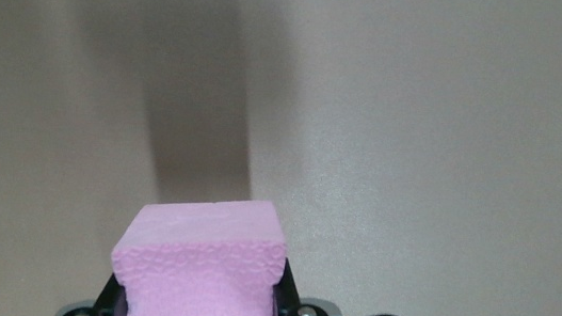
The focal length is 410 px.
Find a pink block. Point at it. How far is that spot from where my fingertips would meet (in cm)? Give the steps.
Where the fingertips would meet: pixel (204, 274), depth ≈ 16.4 cm
Pink block: pixel (197, 266), depth ≈ 13.0 cm
Forward = object depth - fingertip depth = 13.0 - 16.4 = -3.4 cm
Right of the fingertips ≈ 0.0 cm
Down from the fingertips ≈ -1.5 cm
Straight-line distance = sqrt(forward^2 + right^2 + down^2) = sqrt((-3.4)^2 + 0.0^2 + (-1.5)^2) = 3.7 cm
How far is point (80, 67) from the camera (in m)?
0.28
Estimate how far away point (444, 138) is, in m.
0.27
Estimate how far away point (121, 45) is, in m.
0.28
